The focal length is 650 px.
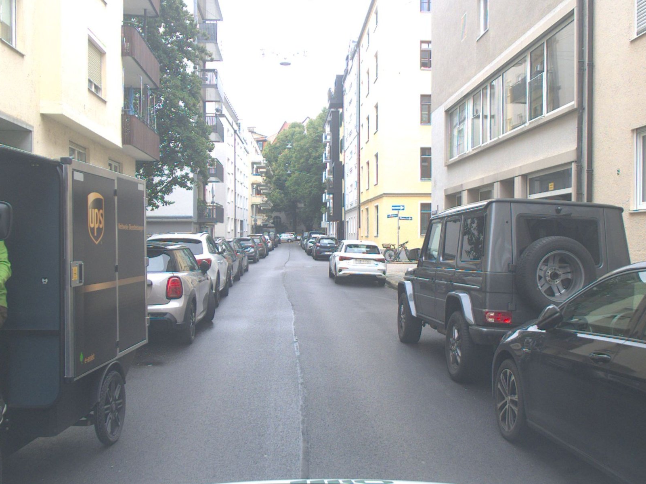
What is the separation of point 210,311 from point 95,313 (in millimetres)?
7438

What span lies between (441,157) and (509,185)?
7553mm

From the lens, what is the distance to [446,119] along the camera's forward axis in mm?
23760

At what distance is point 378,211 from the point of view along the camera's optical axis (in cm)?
4446

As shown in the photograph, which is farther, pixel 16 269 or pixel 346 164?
pixel 346 164

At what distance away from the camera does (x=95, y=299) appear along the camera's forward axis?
14.5 feet

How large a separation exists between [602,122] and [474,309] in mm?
6931

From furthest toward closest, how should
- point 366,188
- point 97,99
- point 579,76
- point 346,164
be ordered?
point 346,164
point 366,188
point 97,99
point 579,76

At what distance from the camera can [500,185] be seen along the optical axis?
17763mm

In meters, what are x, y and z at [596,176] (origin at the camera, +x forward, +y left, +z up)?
(12.45, -5.18, 1.18)

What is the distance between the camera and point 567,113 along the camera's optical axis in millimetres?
13609

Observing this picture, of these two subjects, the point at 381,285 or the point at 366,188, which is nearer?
the point at 381,285

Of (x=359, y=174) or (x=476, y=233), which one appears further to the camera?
(x=359, y=174)

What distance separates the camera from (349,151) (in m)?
61.2

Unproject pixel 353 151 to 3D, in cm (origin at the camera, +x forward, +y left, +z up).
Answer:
(5769, -275, 767)

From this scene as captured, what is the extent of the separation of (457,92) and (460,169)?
2.68 m

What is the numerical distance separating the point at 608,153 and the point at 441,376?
261 inches

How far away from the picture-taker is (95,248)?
4470 mm

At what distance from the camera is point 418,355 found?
9035 millimetres

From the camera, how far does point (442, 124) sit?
971 inches

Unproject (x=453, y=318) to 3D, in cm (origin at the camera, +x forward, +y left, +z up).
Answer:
(781, -155, -87)

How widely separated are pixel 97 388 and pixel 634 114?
10.0 meters

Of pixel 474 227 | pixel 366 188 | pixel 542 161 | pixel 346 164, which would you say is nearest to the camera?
pixel 474 227
